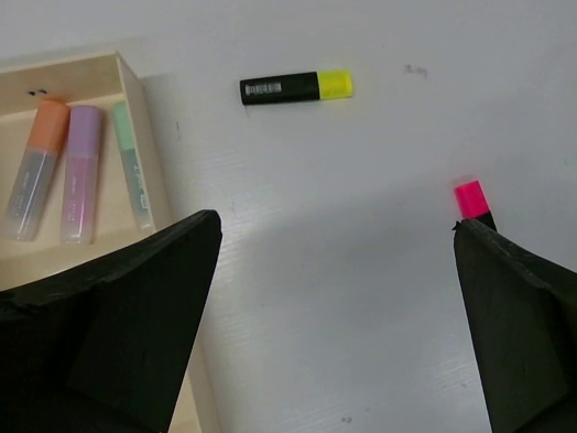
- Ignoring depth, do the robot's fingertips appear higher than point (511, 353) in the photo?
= yes
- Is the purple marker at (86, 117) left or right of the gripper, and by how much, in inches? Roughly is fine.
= left: 9
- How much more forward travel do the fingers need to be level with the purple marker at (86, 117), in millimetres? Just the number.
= 186
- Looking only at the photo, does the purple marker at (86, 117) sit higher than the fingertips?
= yes
